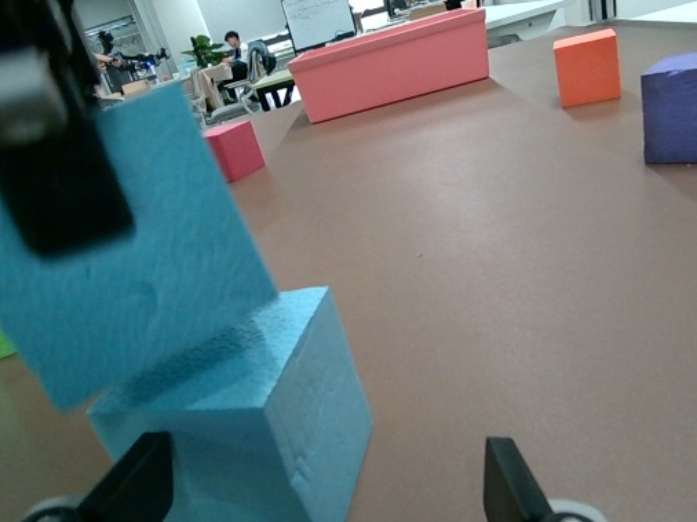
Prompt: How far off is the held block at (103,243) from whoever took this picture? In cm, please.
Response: 12.9 cm

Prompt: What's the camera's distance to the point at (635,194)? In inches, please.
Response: 12.9 in

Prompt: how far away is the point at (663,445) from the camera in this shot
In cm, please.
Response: 16.3 cm

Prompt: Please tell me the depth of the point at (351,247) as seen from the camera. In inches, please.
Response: 14.9 in

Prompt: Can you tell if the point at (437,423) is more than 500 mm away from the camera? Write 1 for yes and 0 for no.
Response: 0

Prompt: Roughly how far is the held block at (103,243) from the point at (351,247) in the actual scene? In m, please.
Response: 0.256 m

